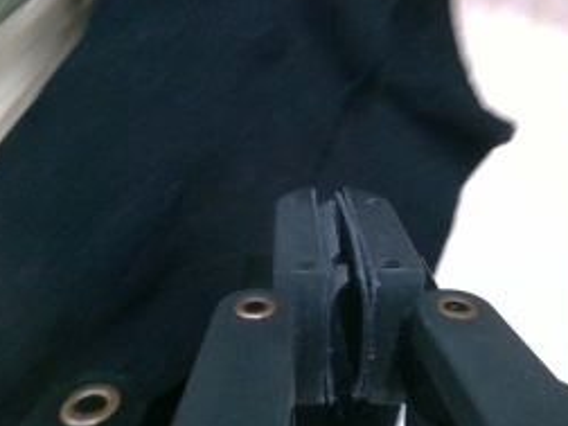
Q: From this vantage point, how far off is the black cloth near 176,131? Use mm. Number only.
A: 128
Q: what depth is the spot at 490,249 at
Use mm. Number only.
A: 159
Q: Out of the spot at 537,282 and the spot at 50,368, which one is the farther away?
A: spot at 537,282
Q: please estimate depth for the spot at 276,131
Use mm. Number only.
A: 136
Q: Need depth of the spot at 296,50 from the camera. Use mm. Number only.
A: 162
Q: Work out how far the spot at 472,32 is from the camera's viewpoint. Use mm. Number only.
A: 211
